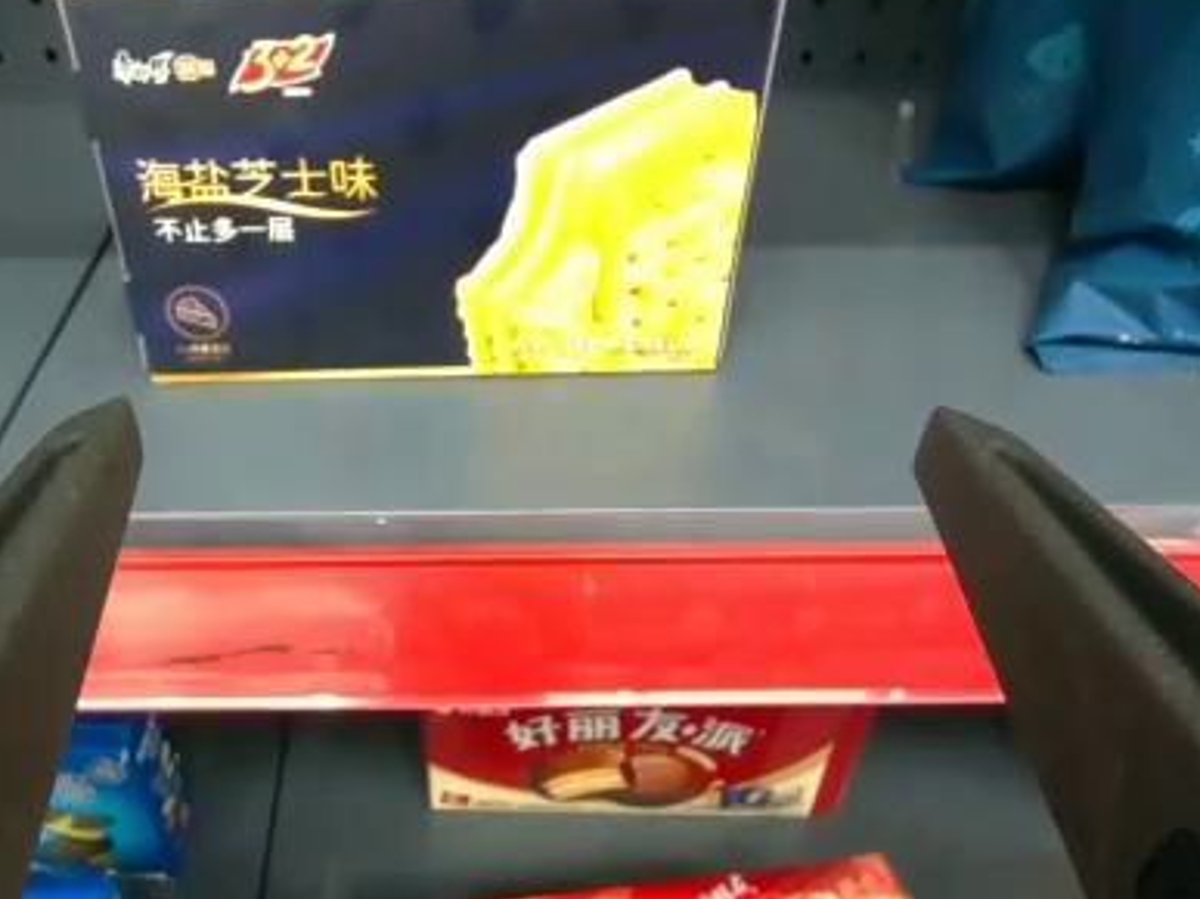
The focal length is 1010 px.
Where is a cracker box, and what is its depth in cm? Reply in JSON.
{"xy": [649, 757], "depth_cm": 60.5}
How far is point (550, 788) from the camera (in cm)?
62.6
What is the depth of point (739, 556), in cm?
24.1
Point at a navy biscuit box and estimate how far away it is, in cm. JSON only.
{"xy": [423, 137], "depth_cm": 25.9}
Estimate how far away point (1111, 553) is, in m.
0.09
